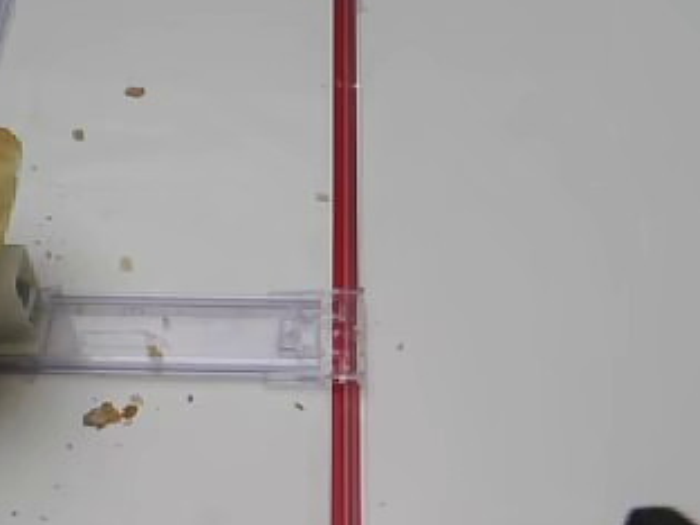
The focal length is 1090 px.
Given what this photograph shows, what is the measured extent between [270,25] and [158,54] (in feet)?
0.182

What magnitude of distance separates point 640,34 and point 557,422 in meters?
0.218

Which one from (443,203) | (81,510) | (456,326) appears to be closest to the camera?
(81,510)

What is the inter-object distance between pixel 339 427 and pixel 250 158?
0.135 m

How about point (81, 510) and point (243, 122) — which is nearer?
point (81, 510)

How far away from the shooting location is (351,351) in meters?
0.404

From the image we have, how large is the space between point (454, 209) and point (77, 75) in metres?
0.182

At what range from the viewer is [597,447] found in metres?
0.384

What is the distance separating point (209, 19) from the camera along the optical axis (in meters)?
0.519

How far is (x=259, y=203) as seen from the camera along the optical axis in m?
0.448

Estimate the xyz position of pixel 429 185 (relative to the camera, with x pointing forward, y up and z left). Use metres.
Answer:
(0.457, 0.032, -0.033)

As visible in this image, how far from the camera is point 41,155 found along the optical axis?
0.460m

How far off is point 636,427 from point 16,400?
22.0 cm

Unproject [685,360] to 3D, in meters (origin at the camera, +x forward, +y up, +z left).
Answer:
(0.408, -0.036, -0.123)

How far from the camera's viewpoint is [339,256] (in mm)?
432

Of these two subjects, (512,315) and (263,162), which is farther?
(263,162)

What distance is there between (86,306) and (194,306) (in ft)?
0.134

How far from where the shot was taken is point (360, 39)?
513mm

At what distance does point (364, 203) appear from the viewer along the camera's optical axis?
45.0 cm

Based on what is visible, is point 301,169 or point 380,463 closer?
point 380,463

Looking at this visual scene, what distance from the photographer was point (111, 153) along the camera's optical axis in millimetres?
463

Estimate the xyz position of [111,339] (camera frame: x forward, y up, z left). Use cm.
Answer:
(40.4, -2.9, 8.9)

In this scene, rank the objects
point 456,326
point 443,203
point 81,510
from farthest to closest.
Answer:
point 443,203 → point 456,326 → point 81,510
